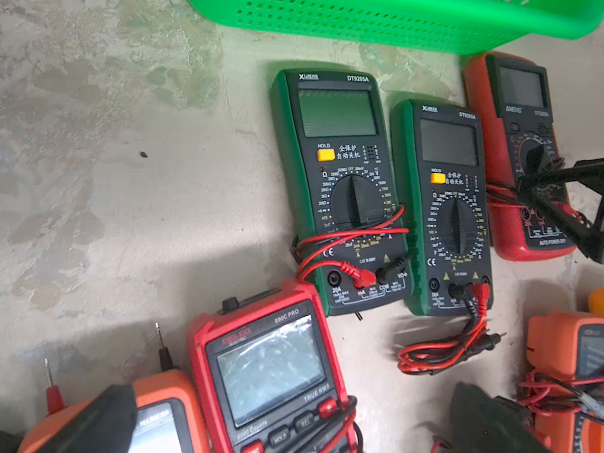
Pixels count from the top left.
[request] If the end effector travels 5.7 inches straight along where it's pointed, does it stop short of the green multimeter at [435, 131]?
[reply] yes
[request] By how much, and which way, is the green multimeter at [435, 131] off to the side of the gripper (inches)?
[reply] right: 4.5 inches
